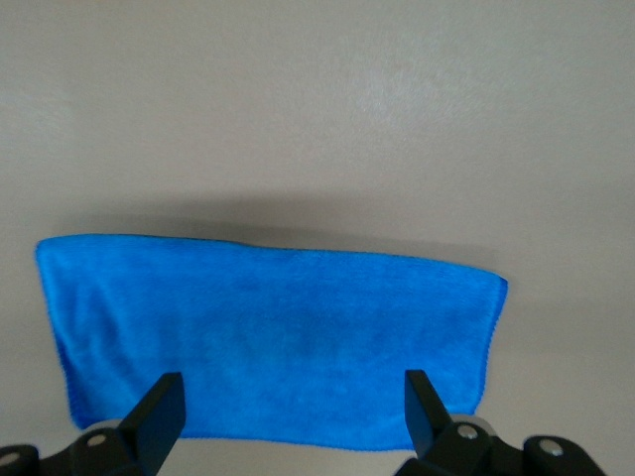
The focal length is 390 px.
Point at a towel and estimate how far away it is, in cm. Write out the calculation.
Location: (292, 344)
Edge pixels: (52, 327), (486, 360)
Size in the image = √((486 − 52)² + (360 − 327)²) = 435 px
Actual size ≈ 29.2 cm
Distance = focal length × actual size ÷ size in the image = 390 × 29.2 ÷ 435 = 26.2 cm
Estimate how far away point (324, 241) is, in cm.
24.7
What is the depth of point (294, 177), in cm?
23.7
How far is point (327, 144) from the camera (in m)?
0.232
